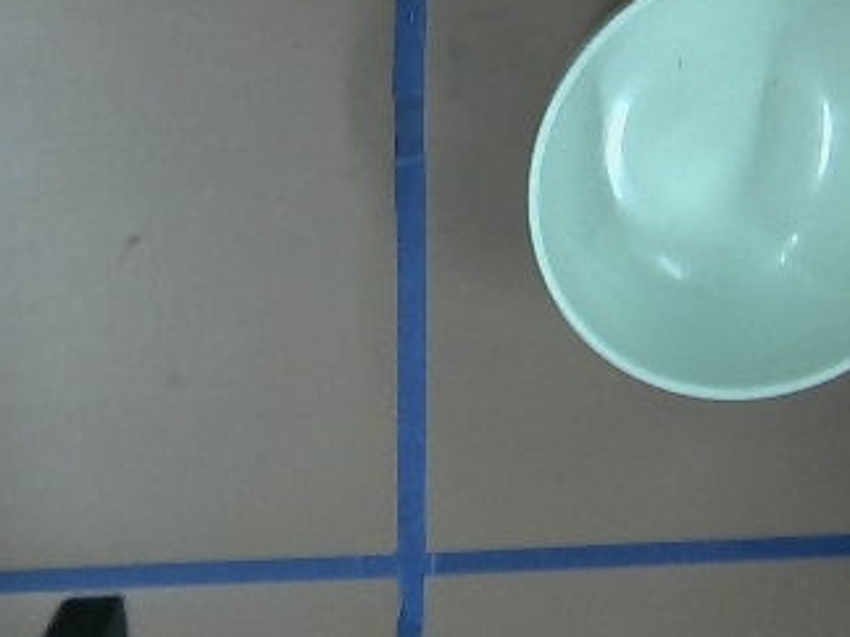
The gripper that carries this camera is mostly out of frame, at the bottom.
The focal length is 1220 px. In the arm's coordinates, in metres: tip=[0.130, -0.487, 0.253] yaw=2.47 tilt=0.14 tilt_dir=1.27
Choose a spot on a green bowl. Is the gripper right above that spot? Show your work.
Green bowl: pixel (756, 185)
Going straight down, the gripper lands at: (400, 168)
Gap right in the image ≈ 0.120 m
Gap up in the image ≈ -0.009 m
Image right, in the arm's axes = (cos(yaw), sin(yaw)) = (cos(2.47), sin(2.47)) = (-0.783, 0.622)
Image up, in the arm's axes = (-sin(yaw), cos(yaw)) = (-0.622, -0.783)
Move = gap right × image right + gap up × image up = 0.120 × (-0.783, 0.622) + (-0.009) × (-0.622, -0.783) = (-0.088, 0.082) m
Target = tip + move = (0.130, -0.487) + (-0.088, 0.082) = (0.042, -0.405) m
Length of the move = √((-0.088)² + 0.082²) = 0.120 m
Lined up (within 0.02 m)? 0.120 ≥ 0.02, so no
